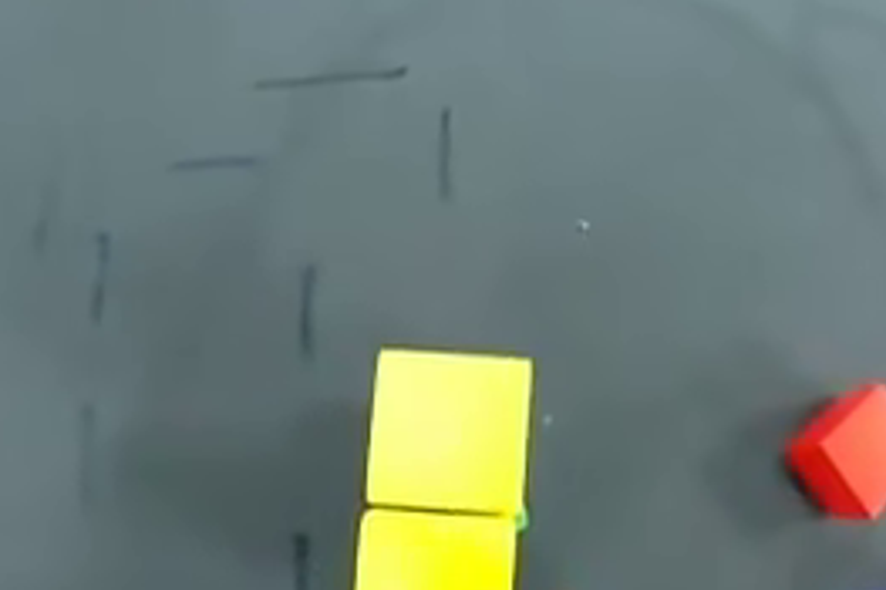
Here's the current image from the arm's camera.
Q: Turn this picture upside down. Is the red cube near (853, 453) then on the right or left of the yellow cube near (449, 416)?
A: left
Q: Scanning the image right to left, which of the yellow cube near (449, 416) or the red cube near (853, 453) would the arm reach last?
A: the yellow cube
